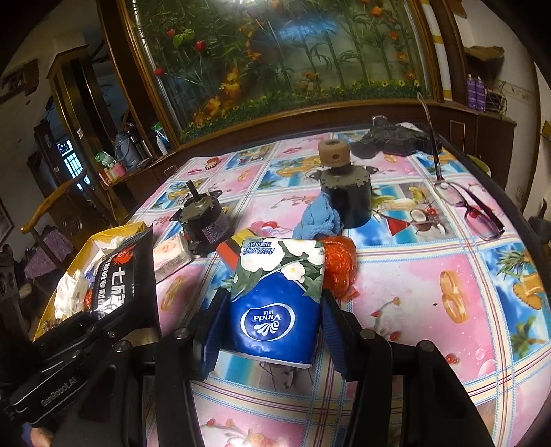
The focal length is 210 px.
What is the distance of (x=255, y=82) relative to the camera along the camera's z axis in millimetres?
1035

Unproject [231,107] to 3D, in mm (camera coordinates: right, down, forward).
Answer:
(-262, -845, 1162)

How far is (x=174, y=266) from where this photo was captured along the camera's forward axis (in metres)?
0.26

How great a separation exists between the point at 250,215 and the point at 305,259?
20.4cm

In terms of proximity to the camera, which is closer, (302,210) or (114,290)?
(114,290)

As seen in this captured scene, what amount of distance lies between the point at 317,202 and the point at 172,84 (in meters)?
1.57

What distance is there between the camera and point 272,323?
0.10 m

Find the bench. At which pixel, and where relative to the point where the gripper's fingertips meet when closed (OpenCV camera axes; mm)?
(413, 275), offset (129, -1, 32)

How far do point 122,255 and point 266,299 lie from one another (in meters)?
0.13

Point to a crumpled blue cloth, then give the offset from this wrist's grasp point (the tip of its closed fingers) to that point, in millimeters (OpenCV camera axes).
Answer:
[317, 220], offset (42, -53, 67)

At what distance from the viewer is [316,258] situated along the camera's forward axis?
0.392 ft

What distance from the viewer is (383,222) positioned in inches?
8.75

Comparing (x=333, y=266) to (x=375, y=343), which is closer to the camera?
(x=375, y=343)

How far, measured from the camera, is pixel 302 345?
0.09m

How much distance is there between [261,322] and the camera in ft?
0.33

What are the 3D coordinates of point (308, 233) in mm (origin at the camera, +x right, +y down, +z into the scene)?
(33, -4, 193)

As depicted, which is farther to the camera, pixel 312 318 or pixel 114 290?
pixel 114 290

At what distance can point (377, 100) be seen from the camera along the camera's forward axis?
898 mm

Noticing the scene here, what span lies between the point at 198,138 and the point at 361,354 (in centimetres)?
157.1
